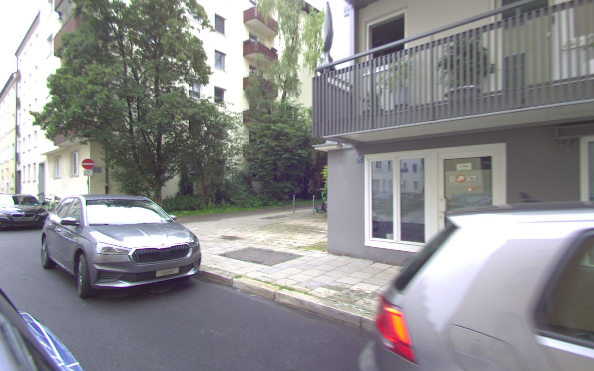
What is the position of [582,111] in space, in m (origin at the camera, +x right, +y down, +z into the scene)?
(3.82, -0.94, 4.07)

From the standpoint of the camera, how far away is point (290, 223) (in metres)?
12.7

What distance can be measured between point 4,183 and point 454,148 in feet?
169

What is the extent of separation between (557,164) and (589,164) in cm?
33

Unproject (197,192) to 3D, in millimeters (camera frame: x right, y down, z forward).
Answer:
(-6864, 561, 22273)

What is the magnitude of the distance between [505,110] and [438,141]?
6.36 ft

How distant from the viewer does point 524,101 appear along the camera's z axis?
11.0 ft

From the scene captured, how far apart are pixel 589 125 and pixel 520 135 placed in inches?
28.9

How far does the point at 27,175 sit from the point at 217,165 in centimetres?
2292

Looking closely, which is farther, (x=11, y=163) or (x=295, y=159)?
(x=11, y=163)

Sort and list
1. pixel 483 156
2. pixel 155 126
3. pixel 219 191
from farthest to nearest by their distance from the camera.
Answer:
pixel 219 191
pixel 155 126
pixel 483 156

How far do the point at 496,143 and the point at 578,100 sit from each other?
1736 mm

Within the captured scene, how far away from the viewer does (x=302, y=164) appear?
22779 millimetres

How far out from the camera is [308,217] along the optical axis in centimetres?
1459

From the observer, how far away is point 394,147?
5802 millimetres

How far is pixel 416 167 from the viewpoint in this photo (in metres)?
9.30

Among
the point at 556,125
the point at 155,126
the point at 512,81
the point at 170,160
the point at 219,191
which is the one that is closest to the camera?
the point at 512,81

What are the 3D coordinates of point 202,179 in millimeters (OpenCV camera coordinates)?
(-5346, -309, 18264)

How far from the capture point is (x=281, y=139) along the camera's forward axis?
779 inches

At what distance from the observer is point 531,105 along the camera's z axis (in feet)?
10.9

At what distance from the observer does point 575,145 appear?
4153 mm

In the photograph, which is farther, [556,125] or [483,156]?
[483,156]

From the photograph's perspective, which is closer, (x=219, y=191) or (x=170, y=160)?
(x=170, y=160)
